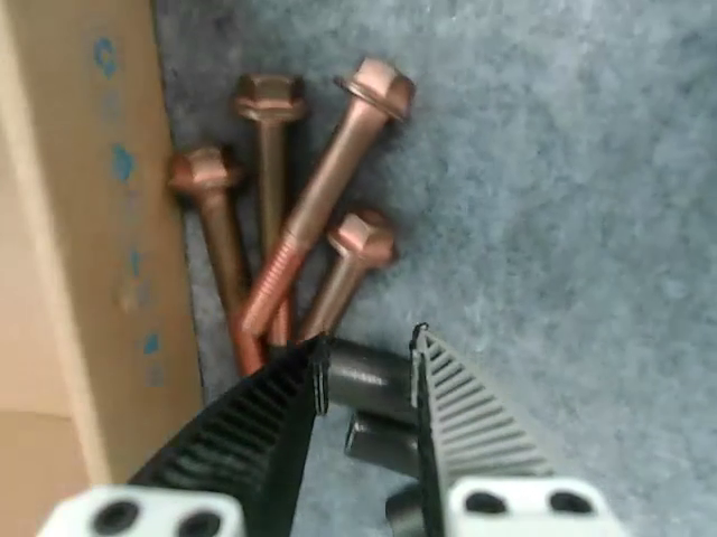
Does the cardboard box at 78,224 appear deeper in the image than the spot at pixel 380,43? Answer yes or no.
no

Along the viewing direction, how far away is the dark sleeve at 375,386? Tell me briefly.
Maybe 0.140 m.

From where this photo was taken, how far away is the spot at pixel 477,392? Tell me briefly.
About 0.100 m from the camera.

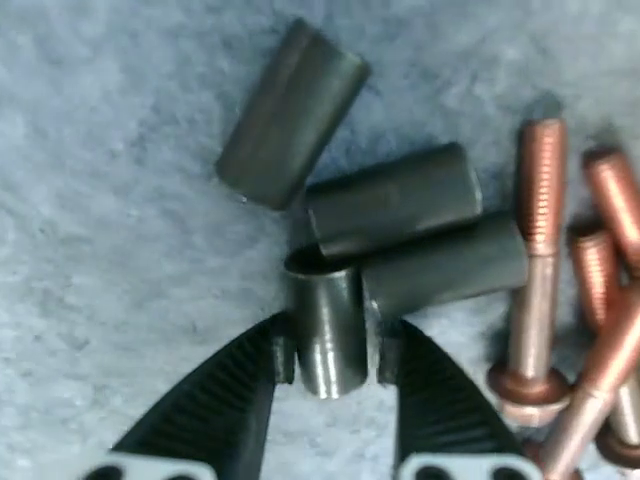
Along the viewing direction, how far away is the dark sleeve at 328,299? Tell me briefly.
Maybe 0.095 m.

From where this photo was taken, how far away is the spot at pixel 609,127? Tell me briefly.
About 0.091 m from the camera.

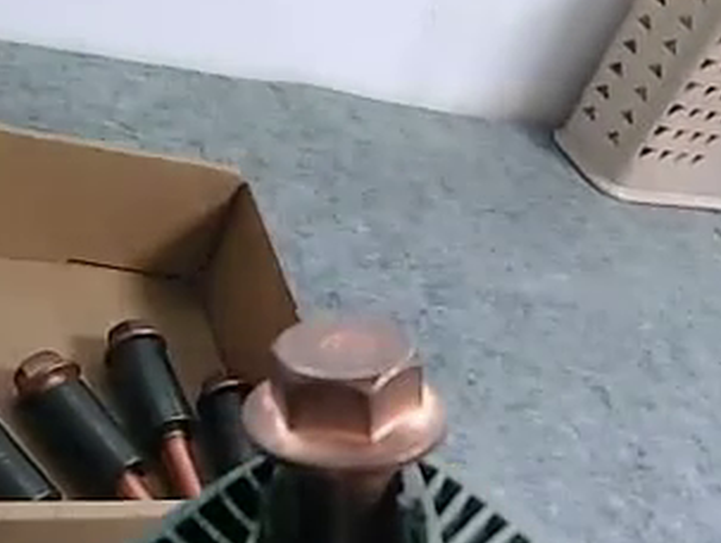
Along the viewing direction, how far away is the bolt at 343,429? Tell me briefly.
Maybe 0.118 m.

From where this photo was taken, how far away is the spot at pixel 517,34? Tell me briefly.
About 0.627 m from the camera.

